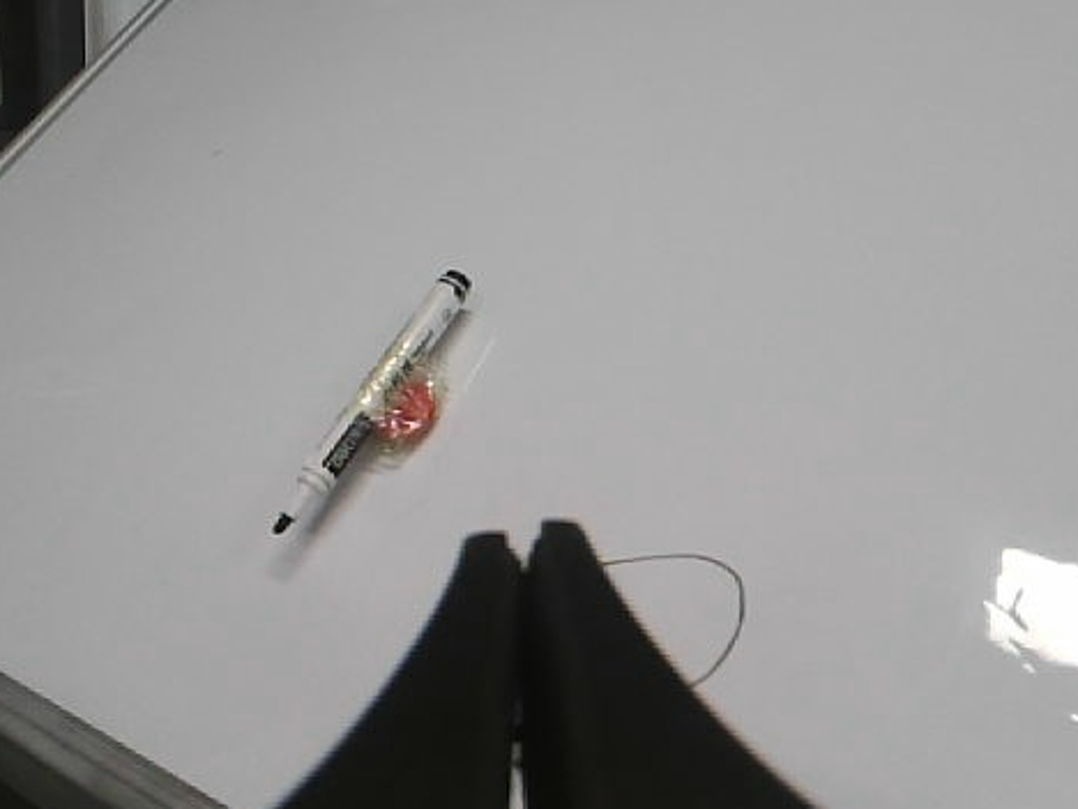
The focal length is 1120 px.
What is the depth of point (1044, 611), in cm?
34.3
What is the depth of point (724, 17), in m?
0.575
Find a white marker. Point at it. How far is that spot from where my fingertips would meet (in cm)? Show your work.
Where the fingertips would meet: at (538, 609), depth ≈ 11.7 cm
White marker: at (443, 303), depth ≈ 49.2 cm
Ahead = object depth - fingertip depth = 49.2 - 11.7 = 37.5 cm
Right of the fingertips ≈ -4.0 cm
Down from the fingertips ≈ -3.2 cm
Distance = sqrt(ahead^2 + right^2 + down^2) = sqrt(37.5^2 + (-4.0)^2 + (-3.2)^2) = 37.8 cm
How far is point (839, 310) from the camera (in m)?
0.437
